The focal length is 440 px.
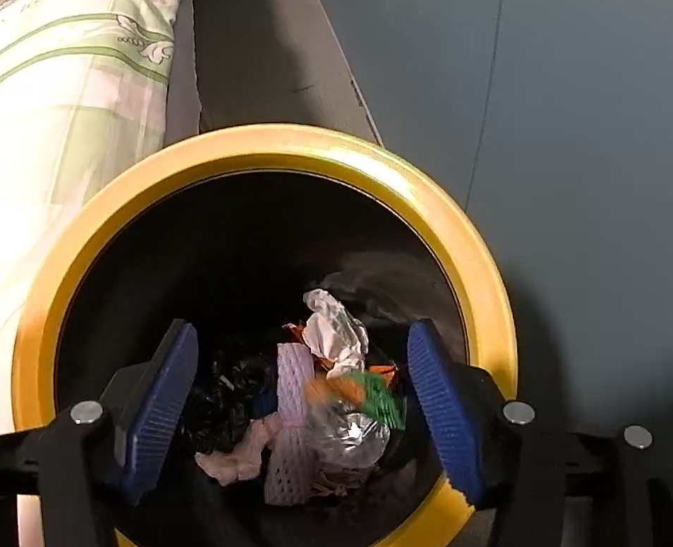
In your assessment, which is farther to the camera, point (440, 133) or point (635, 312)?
point (440, 133)

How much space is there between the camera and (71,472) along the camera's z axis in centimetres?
5.7

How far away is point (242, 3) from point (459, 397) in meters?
1.53

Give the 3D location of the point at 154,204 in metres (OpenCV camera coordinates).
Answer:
(-0.115, -0.042, 0.256)

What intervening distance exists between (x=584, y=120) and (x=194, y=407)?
0.36 metres

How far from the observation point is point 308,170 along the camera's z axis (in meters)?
0.25

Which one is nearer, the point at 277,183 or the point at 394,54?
the point at 277,183

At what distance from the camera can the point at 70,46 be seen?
38.5 cm

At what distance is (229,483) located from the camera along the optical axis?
1.108 ft

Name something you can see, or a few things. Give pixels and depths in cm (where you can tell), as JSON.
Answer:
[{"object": "white foam net", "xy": [291, 435]}, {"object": "green floral quilt", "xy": [36, 93], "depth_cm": 34.6}]

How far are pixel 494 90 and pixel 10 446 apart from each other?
358mm

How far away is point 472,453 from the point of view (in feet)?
0.25

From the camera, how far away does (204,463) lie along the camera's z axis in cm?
33.5

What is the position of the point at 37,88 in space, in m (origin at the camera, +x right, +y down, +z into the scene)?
(-0.318, -0.187, 0.350)

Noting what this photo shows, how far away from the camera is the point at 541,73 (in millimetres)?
232

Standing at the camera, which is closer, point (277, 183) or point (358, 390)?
point (277, 183)

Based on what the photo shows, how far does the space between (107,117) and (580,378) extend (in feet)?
1.57

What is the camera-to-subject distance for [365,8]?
645 millimetres
